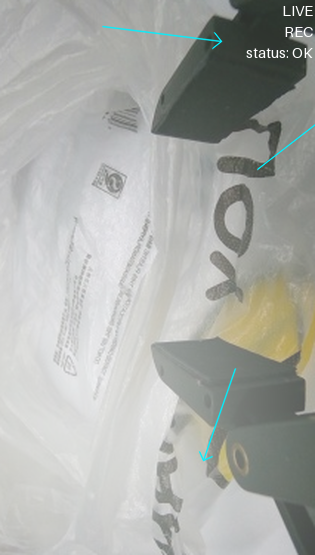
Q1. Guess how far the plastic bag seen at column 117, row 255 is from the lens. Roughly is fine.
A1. 19 cm

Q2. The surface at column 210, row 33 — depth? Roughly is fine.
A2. 6 cm

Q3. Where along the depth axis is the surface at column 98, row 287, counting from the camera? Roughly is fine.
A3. 21 cm

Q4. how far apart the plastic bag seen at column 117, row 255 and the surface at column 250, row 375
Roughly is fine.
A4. 13 cm

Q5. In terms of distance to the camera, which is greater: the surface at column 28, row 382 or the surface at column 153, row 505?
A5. The surface at column 28, row 382

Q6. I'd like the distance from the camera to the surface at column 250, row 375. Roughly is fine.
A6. 7 cm

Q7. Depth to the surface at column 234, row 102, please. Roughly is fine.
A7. 8 cm

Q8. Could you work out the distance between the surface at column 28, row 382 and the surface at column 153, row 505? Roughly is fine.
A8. 16 cm

